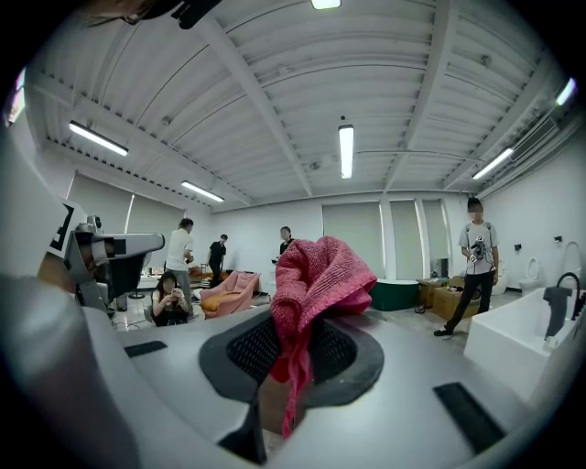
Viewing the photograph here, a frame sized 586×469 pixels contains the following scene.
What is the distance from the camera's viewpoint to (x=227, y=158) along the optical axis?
2.26m

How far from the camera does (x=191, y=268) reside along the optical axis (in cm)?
364.8

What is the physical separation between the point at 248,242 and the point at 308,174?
2550mm

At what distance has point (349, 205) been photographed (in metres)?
3.43

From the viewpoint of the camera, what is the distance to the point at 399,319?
1791 millimetres

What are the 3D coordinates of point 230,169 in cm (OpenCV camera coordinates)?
(-133.9, -140.0, 257.2)

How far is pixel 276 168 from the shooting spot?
2.63 m

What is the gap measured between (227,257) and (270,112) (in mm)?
4043

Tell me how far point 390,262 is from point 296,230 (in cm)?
246.8

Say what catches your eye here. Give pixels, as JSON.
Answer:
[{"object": "cloth", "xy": [319, 275]}]

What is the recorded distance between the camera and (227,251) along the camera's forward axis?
4196 mm

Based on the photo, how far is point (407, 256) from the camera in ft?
9.10

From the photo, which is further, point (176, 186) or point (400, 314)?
point (176, 186)

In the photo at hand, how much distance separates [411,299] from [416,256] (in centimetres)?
116.0

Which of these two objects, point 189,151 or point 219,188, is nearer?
point 189,151

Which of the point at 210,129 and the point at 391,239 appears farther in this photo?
the point at 391,239

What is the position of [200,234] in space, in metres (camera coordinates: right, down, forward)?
(-3.236, -0.070, 4.263)

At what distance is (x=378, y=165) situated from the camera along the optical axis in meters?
2.35
